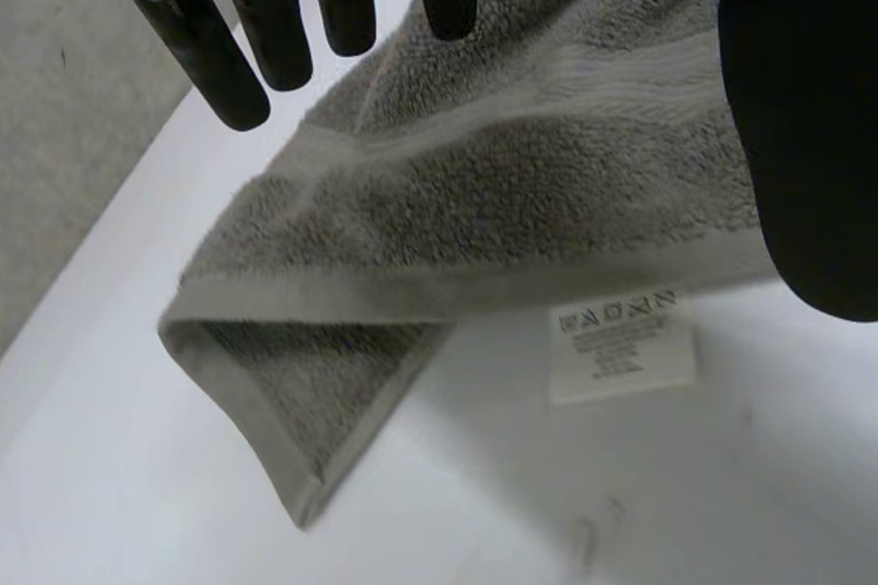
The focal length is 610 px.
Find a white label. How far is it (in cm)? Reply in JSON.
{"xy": [623, 345], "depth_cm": 18.0}
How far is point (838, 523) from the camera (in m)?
0.128
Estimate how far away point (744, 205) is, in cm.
17.2
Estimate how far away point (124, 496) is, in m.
0.307
